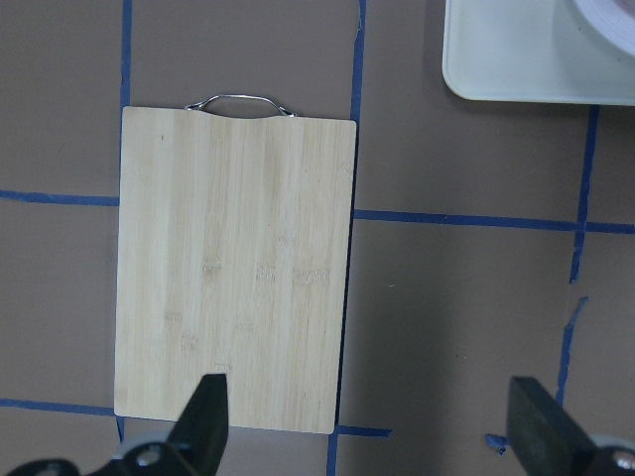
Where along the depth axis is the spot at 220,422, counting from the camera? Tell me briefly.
140 mm, roughly.
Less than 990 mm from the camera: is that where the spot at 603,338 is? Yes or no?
yes
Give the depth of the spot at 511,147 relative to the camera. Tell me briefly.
Somewhere near 467 mm.
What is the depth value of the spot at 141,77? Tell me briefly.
Around 477 mm.
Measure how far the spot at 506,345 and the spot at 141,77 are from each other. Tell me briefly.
Estimated: 475 mm.
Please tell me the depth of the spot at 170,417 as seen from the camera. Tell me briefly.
Approximately 504 mm.
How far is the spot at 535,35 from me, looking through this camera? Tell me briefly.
Somewhere near 454 mm.
